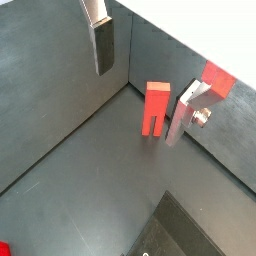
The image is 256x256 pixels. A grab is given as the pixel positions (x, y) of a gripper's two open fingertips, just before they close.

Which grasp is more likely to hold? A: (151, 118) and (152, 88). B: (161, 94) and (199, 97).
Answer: A

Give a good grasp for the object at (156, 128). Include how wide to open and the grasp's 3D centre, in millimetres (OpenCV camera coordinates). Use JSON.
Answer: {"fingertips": [[145, 88], [169, 119]], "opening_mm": 70, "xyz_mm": [58, -36, 288]}

